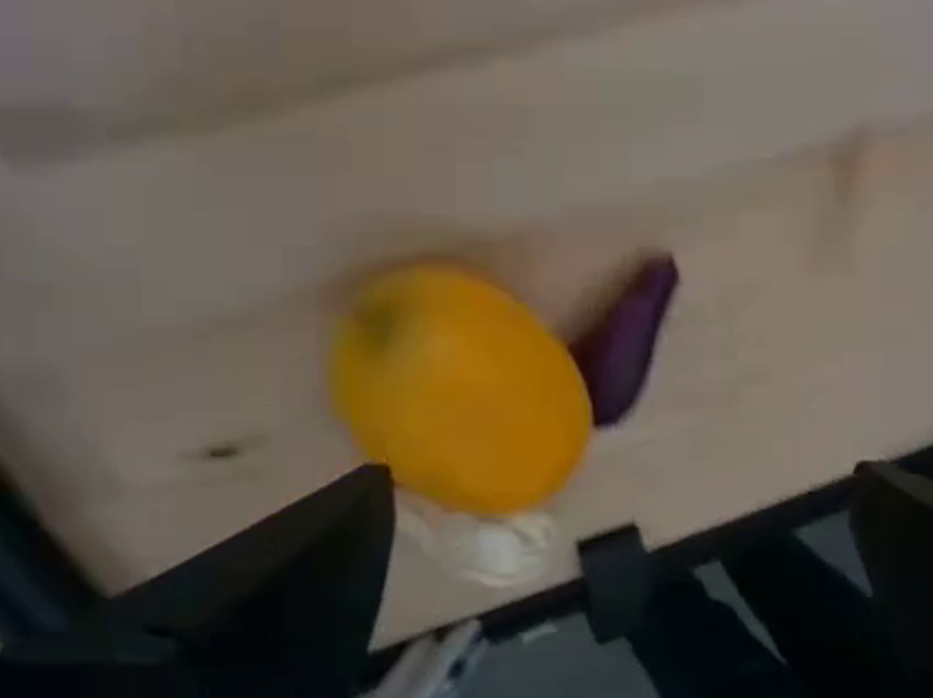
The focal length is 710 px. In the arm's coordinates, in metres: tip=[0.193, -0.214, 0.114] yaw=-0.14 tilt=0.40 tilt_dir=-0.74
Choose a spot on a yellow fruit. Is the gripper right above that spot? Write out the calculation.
Yellow fruit: pixel (462, 402)
Where the gripper would land: (466, 223)
Gap right in the picture ≈ -0.015 m
Gap up in the picture ≈ -0.023 m
Picture right, in the arm's axes = (cos(yaw), sin(yaw)) = (cos(-0.14), sin(-0.14)) = (0.990, -0.140)
Picture up, in the arm's axes = (-sin(yaw), cos(yaw)) = (0.140, 0.990)
Move = gap right · picture right + gap up · picture up = -0.015 · (0.990, -0.140) + (-0.023) · (0.140, 0.990) = (-0.018, -0.021) m
Goal = tip + move = (0.193, -0.214) + (-0.018, -0.021) = (0.175, -0.235) m
Distance to move = √((-0.018)² + (-0.021)²) = 0.028 m
Lined up (within 0.02 m)? 0.028 ≥ 0.02, so no
